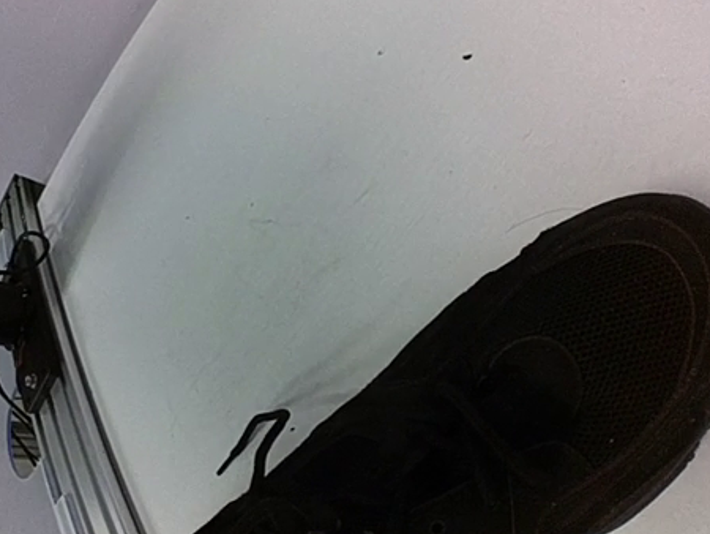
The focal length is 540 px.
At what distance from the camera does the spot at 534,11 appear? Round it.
25 centimeters.
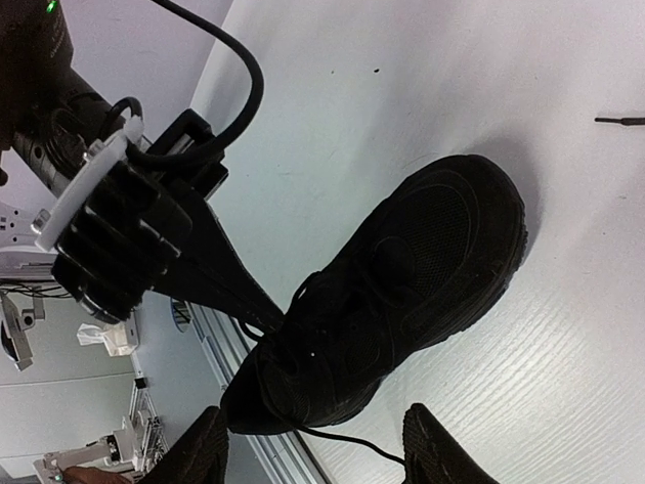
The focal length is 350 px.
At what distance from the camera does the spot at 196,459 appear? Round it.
7 centimeters.
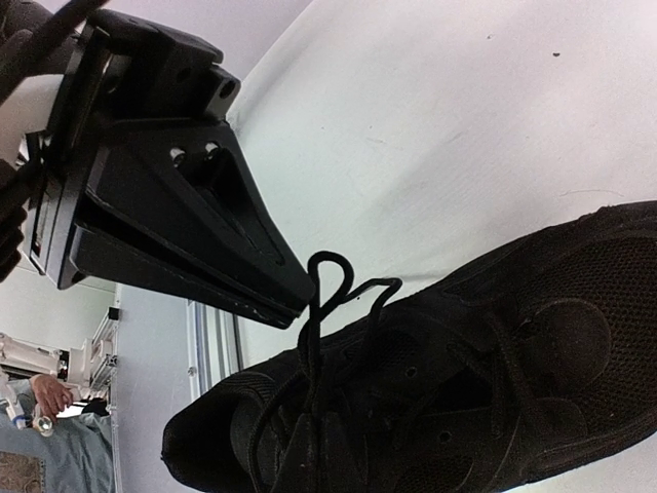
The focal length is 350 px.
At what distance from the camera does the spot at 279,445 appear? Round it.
11 centimeters.
